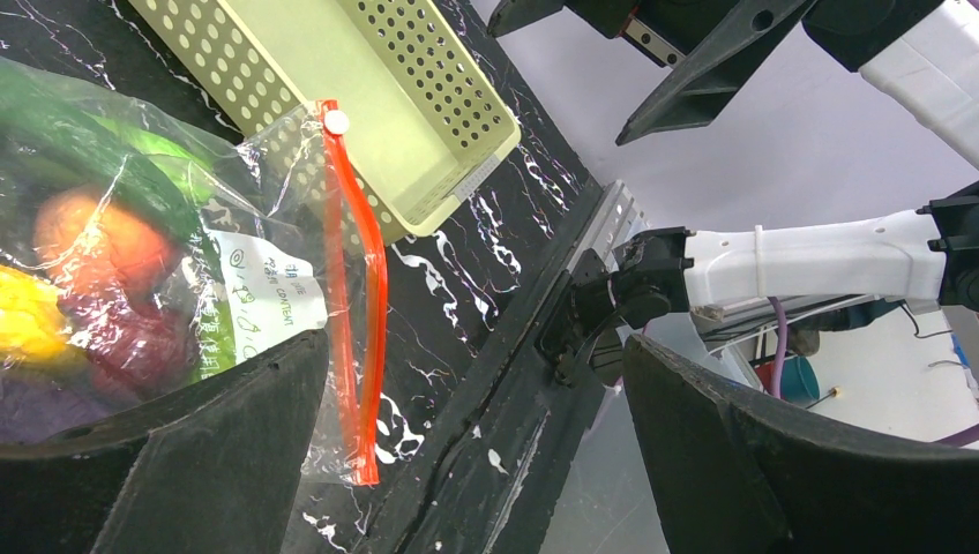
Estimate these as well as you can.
Would cropping away the left half of the photo leave the red-orange tomato seen at (x=103, y=251) in it?
[A] yes [B] no
B
Which way, right or left, is the wrong direction to pan the camera to centre the red-orange tomato seen at (x=103, y=251)?
[A] right [B] left
A
